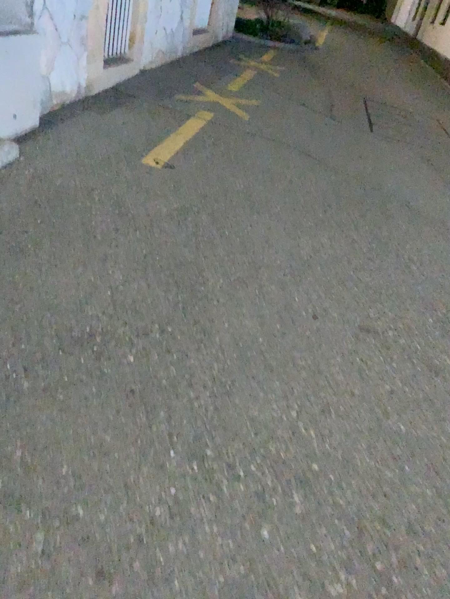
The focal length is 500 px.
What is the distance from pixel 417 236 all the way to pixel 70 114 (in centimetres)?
278

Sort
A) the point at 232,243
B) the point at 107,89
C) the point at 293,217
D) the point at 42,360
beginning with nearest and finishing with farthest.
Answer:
the point at 42,360
the point at 232,243
the point at 293,217
the point at 107,89

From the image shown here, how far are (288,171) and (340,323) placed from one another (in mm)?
1986

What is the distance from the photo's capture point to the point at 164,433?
63.5 inches

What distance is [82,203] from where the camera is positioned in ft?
9.03

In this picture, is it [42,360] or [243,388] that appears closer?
[42,360]

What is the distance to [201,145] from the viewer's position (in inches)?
158

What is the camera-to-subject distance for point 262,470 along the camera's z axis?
158 cm

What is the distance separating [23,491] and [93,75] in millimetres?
3998

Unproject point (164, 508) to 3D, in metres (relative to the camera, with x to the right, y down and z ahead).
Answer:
(-0.17, 0.60, 1.40)

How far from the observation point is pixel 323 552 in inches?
55.0

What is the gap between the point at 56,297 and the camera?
204cm

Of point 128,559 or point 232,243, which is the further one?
point 232,243

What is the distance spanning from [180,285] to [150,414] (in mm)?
786

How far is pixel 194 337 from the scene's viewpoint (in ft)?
6.71

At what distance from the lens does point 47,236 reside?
240cm

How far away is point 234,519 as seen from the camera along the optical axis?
55.8 inches

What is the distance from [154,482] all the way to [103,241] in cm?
136

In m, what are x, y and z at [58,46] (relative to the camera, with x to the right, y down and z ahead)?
(-1.21, -1.80, 3.65)

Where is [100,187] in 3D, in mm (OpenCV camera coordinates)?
(-734, -631, 2971)

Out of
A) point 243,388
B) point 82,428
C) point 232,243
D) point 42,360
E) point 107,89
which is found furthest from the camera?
point 107,89

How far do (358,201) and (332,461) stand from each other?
2589 mm

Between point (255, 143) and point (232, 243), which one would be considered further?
point (255, 143)
